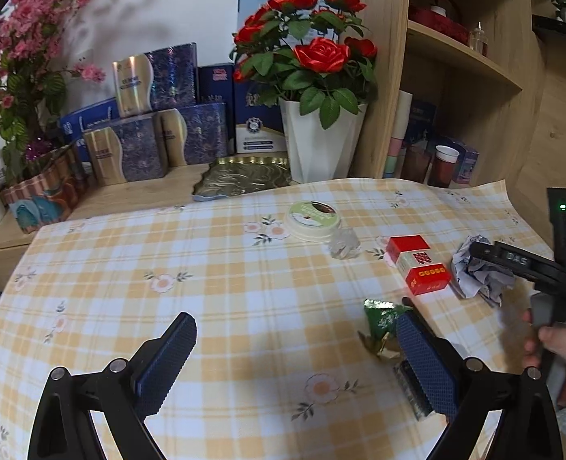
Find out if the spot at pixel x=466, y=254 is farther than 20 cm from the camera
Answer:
yep
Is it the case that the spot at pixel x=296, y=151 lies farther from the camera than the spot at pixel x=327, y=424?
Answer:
yep
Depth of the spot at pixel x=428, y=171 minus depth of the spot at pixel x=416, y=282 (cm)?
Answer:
30.9
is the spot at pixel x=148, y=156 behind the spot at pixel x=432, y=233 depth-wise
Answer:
yep
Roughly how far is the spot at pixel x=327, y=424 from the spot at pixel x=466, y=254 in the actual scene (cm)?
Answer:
27.0
